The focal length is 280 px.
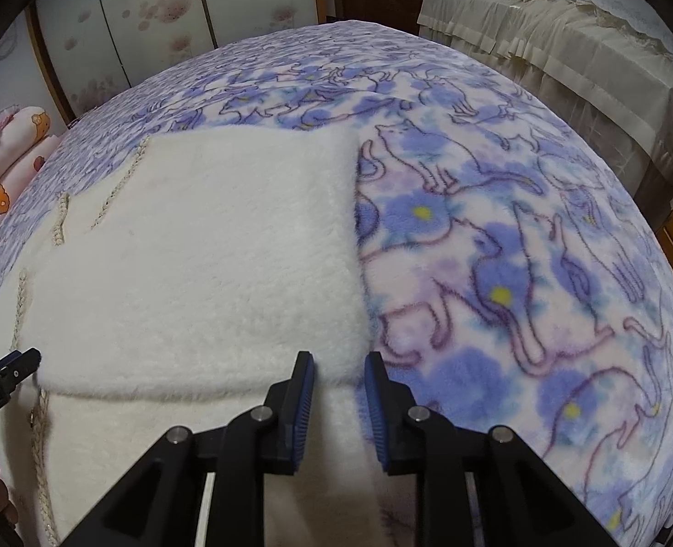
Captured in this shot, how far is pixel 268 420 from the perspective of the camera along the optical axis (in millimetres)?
73

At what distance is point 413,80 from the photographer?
0.307 m

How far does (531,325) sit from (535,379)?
3.1cm

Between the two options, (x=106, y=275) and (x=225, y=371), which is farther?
(x=106, y=275)

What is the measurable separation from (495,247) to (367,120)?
173 mm

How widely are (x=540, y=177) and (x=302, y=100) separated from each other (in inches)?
10.69

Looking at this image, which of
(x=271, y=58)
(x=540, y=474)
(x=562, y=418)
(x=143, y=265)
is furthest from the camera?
(x=271, y=58)

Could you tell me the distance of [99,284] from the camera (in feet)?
0.545

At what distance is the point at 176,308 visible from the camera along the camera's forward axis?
144 mm

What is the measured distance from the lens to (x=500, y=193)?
177 millimetres

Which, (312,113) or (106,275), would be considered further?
(312,113)

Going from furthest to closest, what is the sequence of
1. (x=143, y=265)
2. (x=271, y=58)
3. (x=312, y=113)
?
(x=271, y=58), (x=312, y=113), (x=143, y=265)

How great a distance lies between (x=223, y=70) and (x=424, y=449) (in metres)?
0.769

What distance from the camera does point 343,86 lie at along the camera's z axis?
0.320m

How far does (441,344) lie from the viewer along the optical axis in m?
0.132

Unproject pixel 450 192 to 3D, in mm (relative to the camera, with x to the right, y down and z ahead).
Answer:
(80, -58, 181)

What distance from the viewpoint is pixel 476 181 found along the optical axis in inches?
7.25

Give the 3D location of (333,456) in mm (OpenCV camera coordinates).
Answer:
(-1, 80, 105)

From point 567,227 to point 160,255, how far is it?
0.303 meters

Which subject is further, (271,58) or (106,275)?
(271,58)

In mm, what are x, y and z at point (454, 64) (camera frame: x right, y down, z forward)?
(200, -362, 350)

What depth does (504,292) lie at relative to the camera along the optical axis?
0.460 feet

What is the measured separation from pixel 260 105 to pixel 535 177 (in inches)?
12.46
